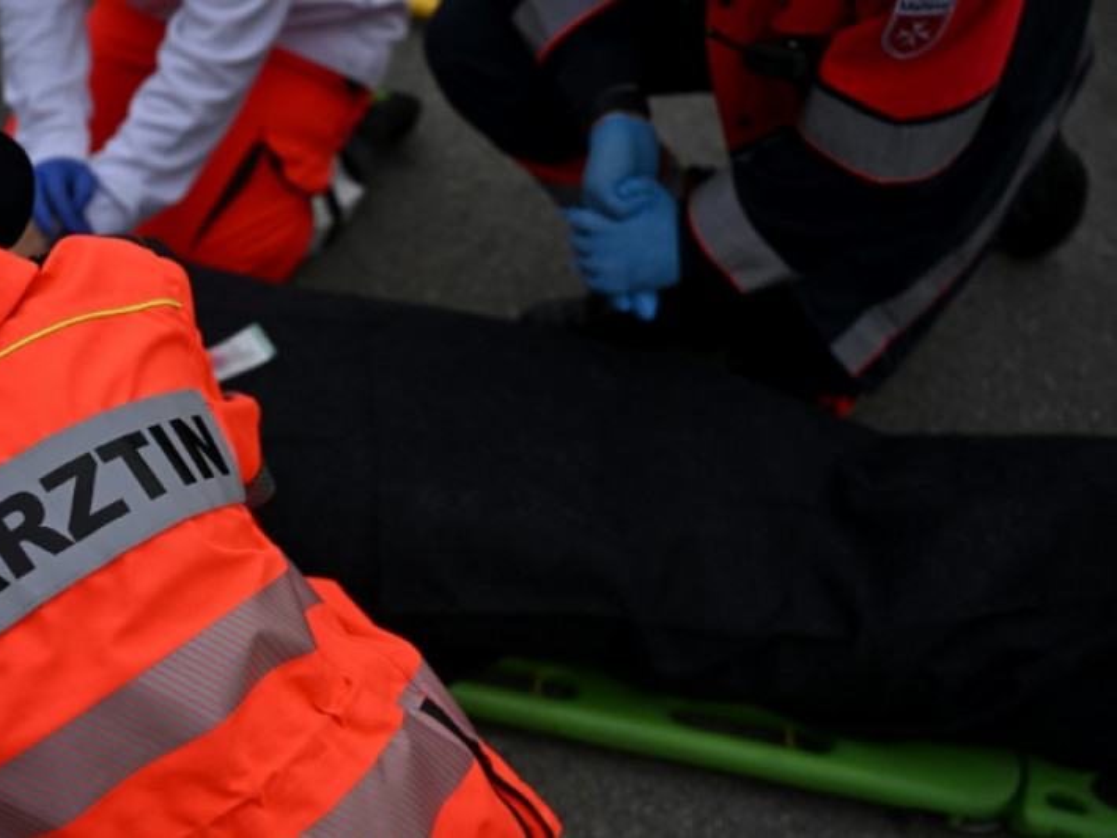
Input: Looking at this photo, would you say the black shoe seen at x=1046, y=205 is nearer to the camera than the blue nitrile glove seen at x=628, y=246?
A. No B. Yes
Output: A.
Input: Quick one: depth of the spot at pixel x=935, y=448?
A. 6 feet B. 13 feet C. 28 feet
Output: A.
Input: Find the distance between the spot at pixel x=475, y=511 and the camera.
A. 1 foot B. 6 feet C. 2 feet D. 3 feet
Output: B.
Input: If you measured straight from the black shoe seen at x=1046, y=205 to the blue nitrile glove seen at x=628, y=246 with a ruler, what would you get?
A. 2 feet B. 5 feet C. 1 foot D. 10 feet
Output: A.
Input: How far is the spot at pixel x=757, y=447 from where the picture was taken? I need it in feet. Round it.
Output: 6 feet
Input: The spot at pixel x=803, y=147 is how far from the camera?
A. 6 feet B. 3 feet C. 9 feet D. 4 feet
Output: A.
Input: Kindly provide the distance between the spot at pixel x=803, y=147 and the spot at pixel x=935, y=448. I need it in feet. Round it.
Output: 1 foot
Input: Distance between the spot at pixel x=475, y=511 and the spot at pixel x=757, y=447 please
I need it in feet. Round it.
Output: 1 foot
